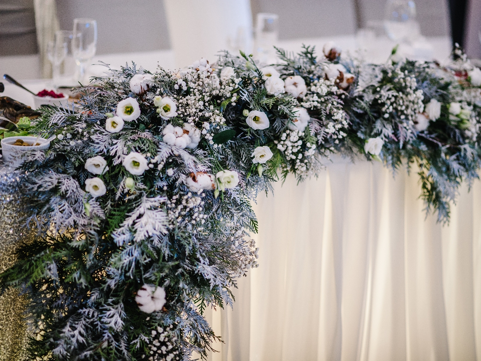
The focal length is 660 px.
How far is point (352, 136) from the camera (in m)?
1.719
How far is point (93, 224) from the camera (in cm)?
137.7
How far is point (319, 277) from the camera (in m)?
1.802
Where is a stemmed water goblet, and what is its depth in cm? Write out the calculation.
Pixel: (83, 43)
Edges: (81, 81), (85, 18)
Size in the image = √((85 - 81)² + (81 - 18)²) = 63 px
Physical size ≈ 18.6 cm
Depth = focal length × physical size / size in the image = 660 × 18.6 / 63 = 194.9 cm
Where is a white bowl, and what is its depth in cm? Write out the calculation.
Pixel: (50, 101)
Edges: (34, 101), (67, 101)
Size in the image = 67 - 34 = 33 px
Physical size ≈ 8.7 cm
Depth = focal length × physical size / size in the image = 660 × 8.7 / 33 = 174.0 cm
